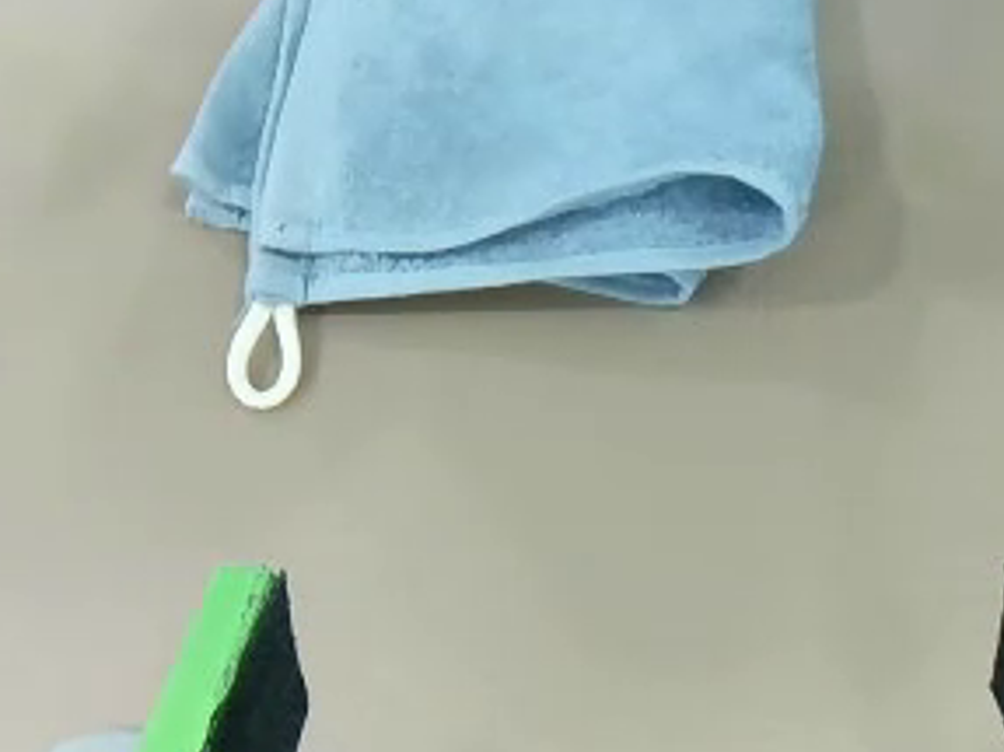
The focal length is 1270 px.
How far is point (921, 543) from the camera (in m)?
0.33
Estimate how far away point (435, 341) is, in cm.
36.5
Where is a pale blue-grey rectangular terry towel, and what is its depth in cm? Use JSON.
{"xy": [484, 85], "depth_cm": 41.5}
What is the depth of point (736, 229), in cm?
37.2
